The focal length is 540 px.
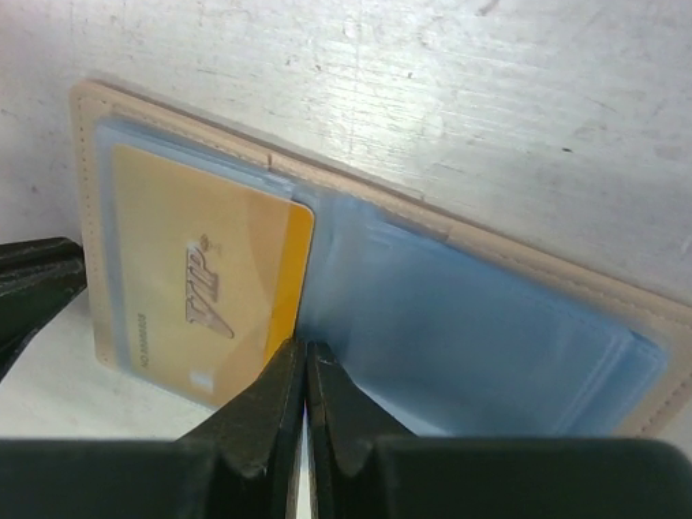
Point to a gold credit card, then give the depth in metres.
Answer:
(202, 286), 0.150 metres

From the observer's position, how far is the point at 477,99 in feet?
0.339

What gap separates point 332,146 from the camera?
0.120m

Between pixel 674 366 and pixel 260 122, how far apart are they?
0.103 m

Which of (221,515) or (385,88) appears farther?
(385,88)

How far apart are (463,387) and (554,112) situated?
0.068m

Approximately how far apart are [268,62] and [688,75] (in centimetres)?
7.7

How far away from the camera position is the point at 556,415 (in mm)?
126

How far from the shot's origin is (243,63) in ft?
0.387

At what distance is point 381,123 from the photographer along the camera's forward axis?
0.113m

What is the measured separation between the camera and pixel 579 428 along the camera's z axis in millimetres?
125

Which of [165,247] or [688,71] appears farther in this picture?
[165,247]

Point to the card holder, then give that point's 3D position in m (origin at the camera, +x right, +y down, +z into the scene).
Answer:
(687, 354), at (0.069, 0.019, 0.111)

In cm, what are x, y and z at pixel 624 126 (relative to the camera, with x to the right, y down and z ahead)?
(4.8, -2.3, 9.6)

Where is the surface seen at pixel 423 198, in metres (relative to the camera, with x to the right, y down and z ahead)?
(0.017, -0.013, 0.117)

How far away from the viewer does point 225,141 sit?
12.5 centimetres

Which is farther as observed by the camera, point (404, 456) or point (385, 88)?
point (385, 88)

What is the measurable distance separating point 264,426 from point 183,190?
74mm

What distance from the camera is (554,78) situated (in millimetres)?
97
